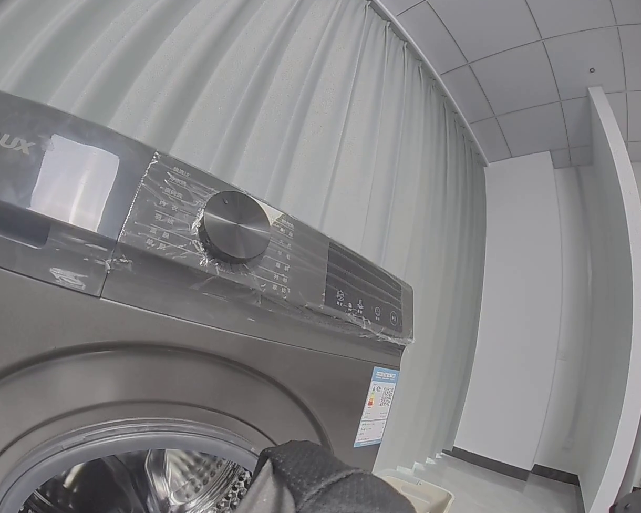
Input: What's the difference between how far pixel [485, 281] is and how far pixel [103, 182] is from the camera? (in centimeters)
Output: 217.7
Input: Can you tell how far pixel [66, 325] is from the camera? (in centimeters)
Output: 13.1
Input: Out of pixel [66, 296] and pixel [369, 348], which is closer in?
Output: pixel [66, 296]
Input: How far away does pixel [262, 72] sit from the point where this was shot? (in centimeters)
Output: 93.8
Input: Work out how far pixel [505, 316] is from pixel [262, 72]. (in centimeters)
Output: 243.9
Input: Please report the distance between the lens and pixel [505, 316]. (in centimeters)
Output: 209.1
